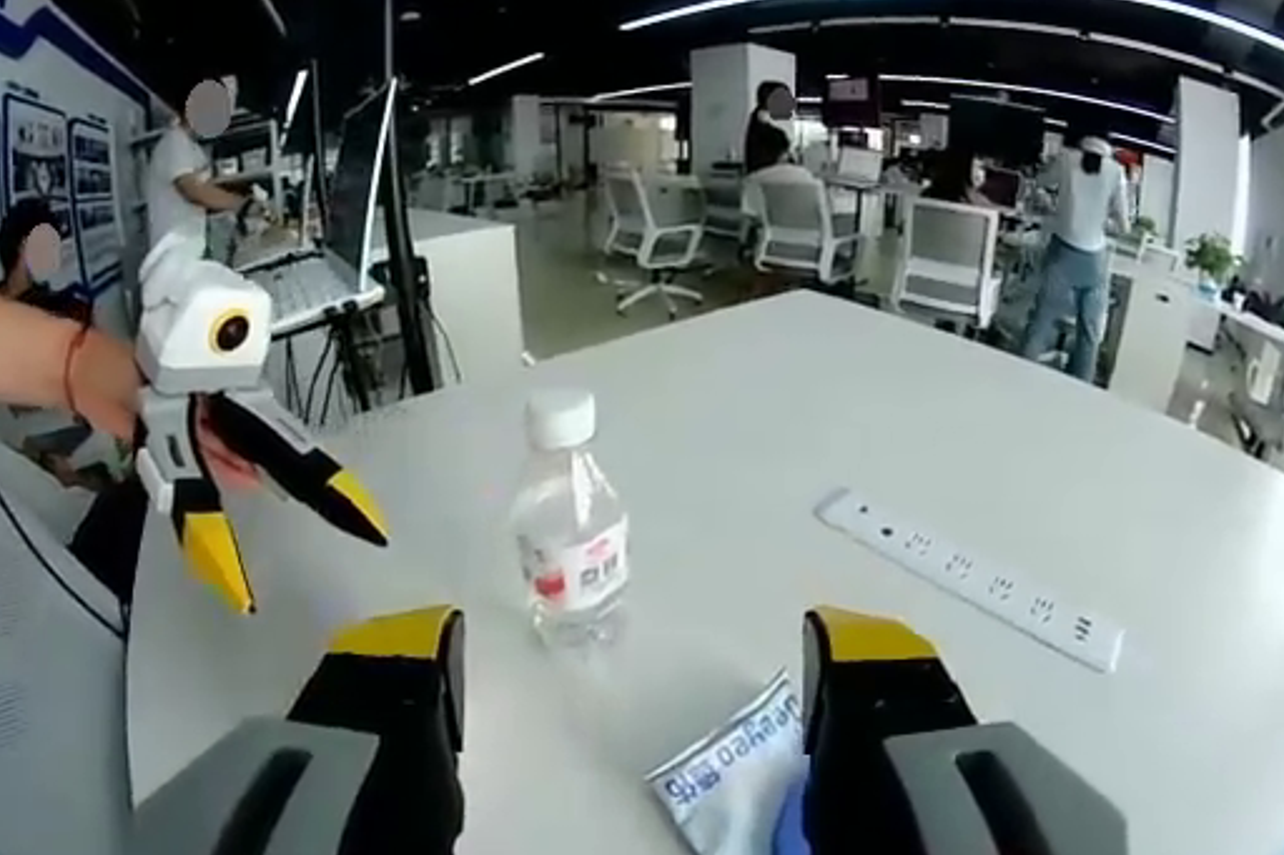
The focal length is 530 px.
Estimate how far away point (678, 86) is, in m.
5.23
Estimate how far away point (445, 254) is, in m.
1.93
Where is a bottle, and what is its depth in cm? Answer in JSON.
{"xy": [570, 520], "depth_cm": 24.6}
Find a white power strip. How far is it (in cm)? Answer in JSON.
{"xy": [1021, 613], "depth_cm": 28.3}
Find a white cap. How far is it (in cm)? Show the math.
Location: (557, 412)
Edge pixels: (527, 419), (595, 419)
Size in the image = 595 − 527 = 68 px
Actual size ≈ 3.0 cm
Depth = focal length × actual size / size in the image = 530 × 3.0 / 68 = 23.4 cm
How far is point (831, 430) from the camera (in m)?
0.55
